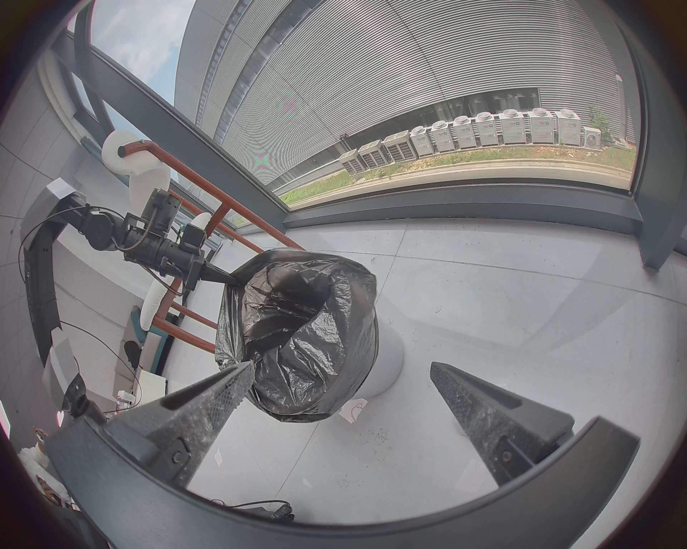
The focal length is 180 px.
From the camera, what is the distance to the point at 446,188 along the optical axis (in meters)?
0.45

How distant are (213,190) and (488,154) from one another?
0.72m

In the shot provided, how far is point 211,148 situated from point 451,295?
118.0 cm

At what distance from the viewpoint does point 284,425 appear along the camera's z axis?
17.18 inches

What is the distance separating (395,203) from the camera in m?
0.54

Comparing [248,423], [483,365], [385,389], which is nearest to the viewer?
[483,365]

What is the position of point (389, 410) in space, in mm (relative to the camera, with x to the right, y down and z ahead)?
(95, 276, 322)

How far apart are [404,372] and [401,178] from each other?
552mm

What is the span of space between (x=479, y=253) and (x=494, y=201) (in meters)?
0.13

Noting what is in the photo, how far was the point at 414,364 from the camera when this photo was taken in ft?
1.12

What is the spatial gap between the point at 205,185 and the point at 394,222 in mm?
575

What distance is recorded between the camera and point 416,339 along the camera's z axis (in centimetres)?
36.7

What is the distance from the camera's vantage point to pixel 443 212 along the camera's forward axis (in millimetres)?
453

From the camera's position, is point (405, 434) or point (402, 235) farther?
point (402, 235)

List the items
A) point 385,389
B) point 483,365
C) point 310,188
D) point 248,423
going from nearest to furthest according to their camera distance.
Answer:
point 483,365
point 385,389
point 248,423
point 310,188

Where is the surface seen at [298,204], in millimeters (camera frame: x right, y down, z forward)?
(-243, -387, 966)

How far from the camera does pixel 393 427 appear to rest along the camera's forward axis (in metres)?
0.30

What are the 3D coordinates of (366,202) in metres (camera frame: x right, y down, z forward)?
(0.084, -0.262, 0.643)

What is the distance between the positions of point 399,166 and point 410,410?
25.55 inches

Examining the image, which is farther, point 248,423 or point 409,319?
point 248,423

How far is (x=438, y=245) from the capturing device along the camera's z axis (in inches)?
17.41

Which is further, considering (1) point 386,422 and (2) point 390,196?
(2) point 390,196

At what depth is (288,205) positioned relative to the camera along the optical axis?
1.03 meters
